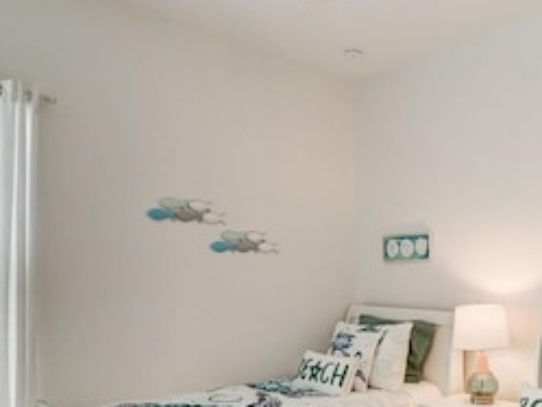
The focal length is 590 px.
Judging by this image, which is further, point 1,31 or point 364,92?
point 364,92

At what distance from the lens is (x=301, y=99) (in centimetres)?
431

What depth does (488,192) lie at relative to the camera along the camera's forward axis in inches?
136

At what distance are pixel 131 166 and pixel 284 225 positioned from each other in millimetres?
1048

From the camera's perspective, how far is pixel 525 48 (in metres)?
3.31

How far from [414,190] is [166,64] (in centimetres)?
171

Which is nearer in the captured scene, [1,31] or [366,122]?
[1,31]

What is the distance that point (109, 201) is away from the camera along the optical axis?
11.5 feet

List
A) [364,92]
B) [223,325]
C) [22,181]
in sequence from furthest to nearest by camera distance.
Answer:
1. [364,92]
2. [223,325]
3. [22,181]

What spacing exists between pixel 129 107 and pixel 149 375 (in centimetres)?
151

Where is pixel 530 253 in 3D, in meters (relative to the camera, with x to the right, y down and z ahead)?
(1.48, 0.28, 3.14)

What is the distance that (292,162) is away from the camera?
4211 mm

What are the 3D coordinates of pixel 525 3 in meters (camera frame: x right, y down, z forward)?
(1.40, -1.09, 3.16)

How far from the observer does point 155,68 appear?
3.75 meters

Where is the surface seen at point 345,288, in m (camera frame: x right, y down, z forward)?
(0.57, 0.64, 4.36)

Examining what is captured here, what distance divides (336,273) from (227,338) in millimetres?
979

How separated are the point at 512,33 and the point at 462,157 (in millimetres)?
776

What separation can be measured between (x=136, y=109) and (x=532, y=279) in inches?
96.0

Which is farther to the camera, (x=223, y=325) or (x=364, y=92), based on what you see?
(x=364, y=92)

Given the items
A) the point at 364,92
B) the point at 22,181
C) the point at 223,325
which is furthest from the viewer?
the point at 364,92

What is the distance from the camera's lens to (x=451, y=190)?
3694 mm

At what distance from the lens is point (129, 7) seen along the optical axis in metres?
3.71

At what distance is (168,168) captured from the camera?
3729 mm
